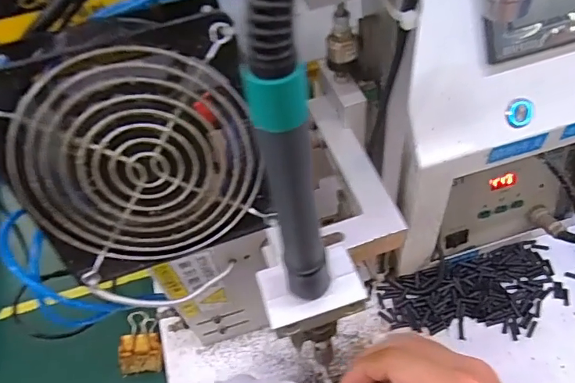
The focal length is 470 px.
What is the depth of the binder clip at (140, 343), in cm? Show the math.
Opposite edges: (140, 310), (140, 374)
True size ≈ 5.5 cm
Size in the image = 374 − 310 = 64 px
Depth = focal length × true size / size in the image = 470 × 5.5 / 64 = 40.4 cm
